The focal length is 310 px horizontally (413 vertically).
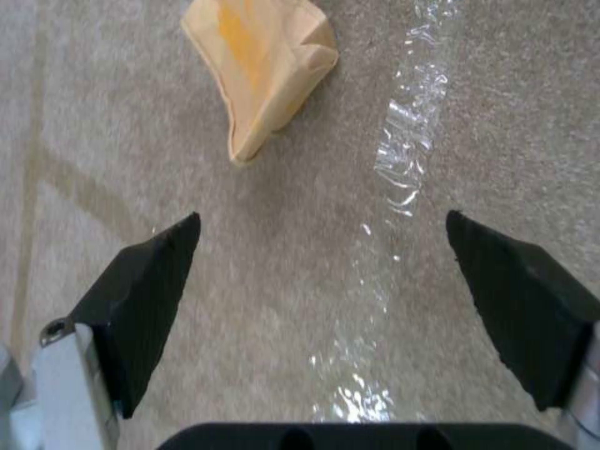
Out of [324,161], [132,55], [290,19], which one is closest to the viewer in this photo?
[290,19]

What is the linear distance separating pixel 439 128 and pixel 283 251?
0.16m

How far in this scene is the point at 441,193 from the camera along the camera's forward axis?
0.24m

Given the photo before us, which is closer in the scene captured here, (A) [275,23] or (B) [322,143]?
(A) [275,23]

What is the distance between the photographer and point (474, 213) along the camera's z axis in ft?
0.76

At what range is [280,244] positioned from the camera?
0.996 ft

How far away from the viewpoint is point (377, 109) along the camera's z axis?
25.9 centimetres

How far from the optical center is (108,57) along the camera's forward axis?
40.0 cm

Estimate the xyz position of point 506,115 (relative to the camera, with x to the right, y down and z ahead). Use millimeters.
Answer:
(150, -60, 221)

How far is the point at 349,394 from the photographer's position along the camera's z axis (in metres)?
0.28

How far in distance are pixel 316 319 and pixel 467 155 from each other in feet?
0.55

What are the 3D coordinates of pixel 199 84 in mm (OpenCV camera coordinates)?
(-112, -118, 338)

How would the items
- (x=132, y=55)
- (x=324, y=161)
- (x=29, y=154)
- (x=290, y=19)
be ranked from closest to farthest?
(x=290, y=19) → (x=324, y=161) → (x=132, y=55) → (x=29, y=154)

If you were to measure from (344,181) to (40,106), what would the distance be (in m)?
0.49

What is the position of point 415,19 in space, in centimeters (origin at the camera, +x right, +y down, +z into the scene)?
(9.2, -12.4, 24.4)

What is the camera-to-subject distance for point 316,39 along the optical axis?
219 millimetres

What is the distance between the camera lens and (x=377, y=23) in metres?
0.26

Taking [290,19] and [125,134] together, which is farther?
[125,134]

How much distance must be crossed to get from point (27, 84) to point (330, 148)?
516 mm

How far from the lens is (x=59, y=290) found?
1.546 feet

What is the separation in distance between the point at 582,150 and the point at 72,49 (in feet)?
1.91

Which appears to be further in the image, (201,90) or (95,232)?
(95,232)

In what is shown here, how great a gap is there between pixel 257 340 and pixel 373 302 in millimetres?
128
